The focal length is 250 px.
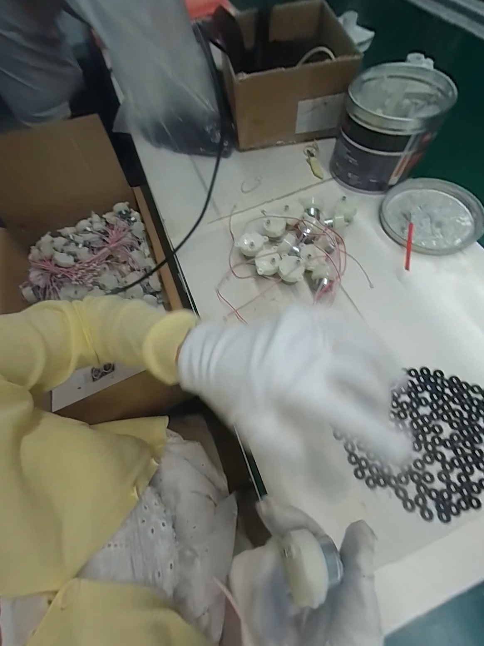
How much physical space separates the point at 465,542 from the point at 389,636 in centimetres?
9.8

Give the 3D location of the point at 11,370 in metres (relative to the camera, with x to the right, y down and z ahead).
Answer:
(-0.200, 0.041, 0.218)

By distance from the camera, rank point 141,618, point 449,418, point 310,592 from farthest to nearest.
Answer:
1. point 449,418
2. point 141,618
3. point 310,592

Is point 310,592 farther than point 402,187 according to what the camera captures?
No

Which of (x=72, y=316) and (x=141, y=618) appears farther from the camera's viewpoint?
(x=72, y=316)

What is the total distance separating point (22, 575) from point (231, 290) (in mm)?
292

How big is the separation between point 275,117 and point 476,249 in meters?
0.36

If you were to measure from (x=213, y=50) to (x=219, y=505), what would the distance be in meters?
0.76

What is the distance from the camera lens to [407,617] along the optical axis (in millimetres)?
203

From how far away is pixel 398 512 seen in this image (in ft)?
0.76

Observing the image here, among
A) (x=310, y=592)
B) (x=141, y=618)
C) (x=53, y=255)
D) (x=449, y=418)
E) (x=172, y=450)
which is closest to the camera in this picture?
(x=310, y=592)

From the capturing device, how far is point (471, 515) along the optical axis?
0.22m

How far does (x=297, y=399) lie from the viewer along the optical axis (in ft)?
0.49

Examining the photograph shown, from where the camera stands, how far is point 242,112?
0.40 meters

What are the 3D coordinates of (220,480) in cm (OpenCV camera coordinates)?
(-3.2, 23.6, 37.8)

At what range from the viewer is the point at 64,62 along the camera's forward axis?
0.68 m

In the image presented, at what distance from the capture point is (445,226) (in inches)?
13.88

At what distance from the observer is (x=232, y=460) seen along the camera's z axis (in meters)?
0.45

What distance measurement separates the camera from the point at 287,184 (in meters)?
0.40

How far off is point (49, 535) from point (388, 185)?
1.729ft

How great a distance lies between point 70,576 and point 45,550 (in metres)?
0.02

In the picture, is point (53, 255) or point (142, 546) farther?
point (53, 255)

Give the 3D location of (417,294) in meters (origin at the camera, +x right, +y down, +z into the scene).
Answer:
(0.220, -0.036, 0.315)
